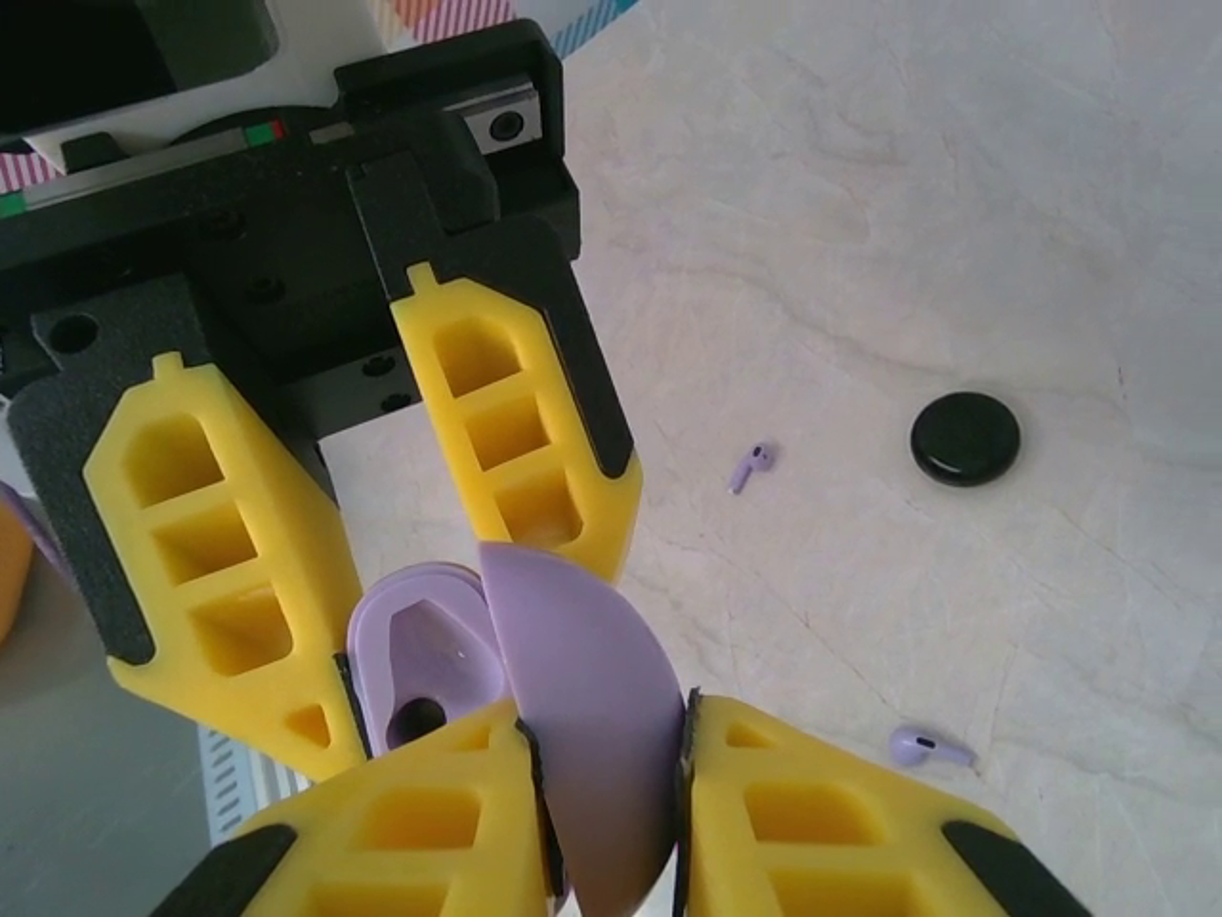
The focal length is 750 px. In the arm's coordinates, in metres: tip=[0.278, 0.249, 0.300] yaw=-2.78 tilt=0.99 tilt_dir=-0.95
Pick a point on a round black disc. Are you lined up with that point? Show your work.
Round black disc: at (965, 438)
Where the gripper would land if lowered vertically: (613, 744)
Error right in the picture: about 0.080 m
Error up in the picture: about 0.166 m
Picture right, in the arm's axes = (cos(yaw), sin(yaw)) = (cos(-2.78), sin(-2.78)) = (-0.935, -0.354)
Picture up, in the arm's axes = (-sin(yaw), cos(yaw)) = (0.354, -0.935)
Move = error right * picture right + error up * picture up = 0.080 * (-0.935, -0.354) + 0.166 * (0.354, -0.935) = (-0.016, -0.184) m
Target = tip + move = (0.278, 0.249) + (-0.016, -0.184) = (0.262, 0.065) m
Distance to move = sqrt((-0.016)^2 + (-0.184)^2) = 0.185 m
Lined up (within 0.02 m)? 0.185 >= 0.02, so no
